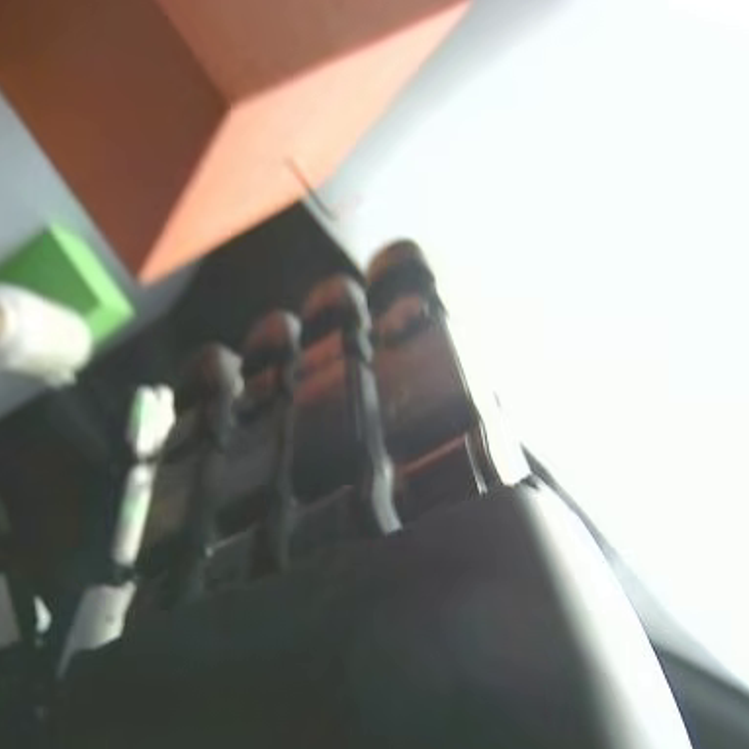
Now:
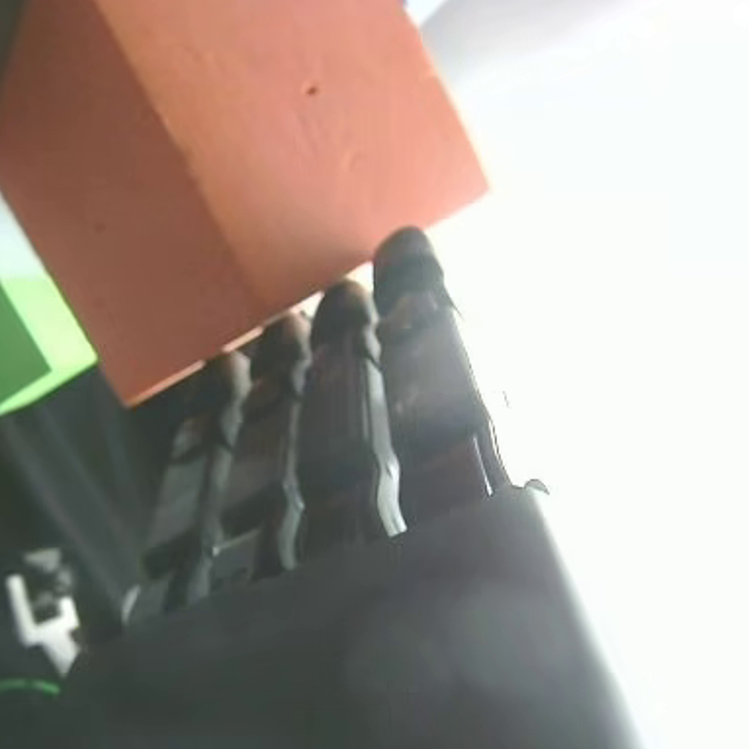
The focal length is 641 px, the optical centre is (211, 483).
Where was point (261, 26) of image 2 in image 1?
out of view
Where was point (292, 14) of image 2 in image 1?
out of view
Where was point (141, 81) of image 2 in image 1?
out of view
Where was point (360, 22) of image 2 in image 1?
out of view
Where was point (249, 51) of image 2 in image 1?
out of view
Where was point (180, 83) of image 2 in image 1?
out of view
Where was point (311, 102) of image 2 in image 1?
out of view
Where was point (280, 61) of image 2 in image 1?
out of view
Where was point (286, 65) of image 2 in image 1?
out of view
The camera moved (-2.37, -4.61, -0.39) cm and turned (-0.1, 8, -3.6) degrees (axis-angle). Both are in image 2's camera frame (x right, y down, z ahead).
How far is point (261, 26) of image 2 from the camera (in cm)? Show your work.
Same point in image 1: out of view, so can't triangulate
Depth by eye ≈ 17.3 cm
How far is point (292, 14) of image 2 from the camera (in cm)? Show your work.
Same point in image 1: out of view, so can't triangulate
Depth by eye ≈ 17.7 cm
